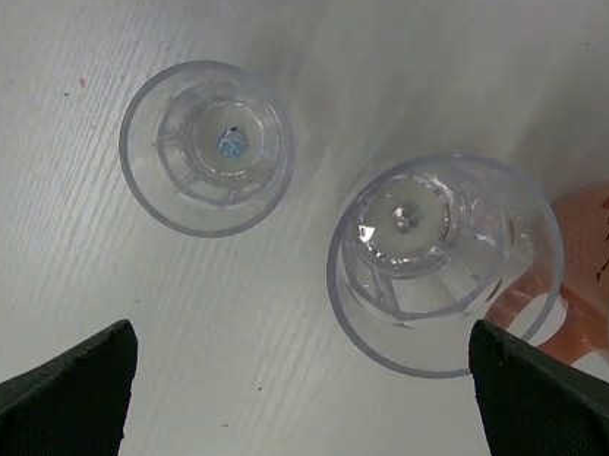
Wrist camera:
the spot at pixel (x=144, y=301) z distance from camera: 29.5 cm
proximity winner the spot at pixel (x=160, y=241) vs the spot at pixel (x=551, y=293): The spot at pixel (x=551, y=293)
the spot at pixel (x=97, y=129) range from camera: 27.5 cm
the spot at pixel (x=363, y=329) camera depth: 29.9 cm
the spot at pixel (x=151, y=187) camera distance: 28.1 cm
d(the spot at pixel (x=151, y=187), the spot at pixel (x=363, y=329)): 13.0 cm
